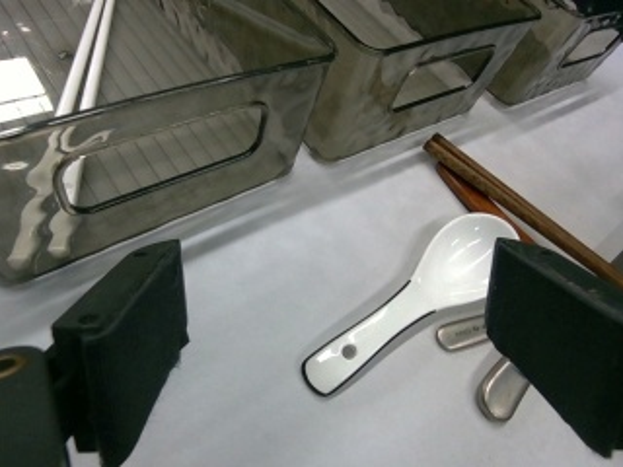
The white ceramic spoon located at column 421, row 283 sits 8.1in from the camera.
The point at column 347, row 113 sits 8.5in from the camera.
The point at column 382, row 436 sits 6.8in from the camera.
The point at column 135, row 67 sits 9.8in from the camera.
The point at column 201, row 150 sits 8.9in from the camera.
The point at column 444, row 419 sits 7.2in from the camera.
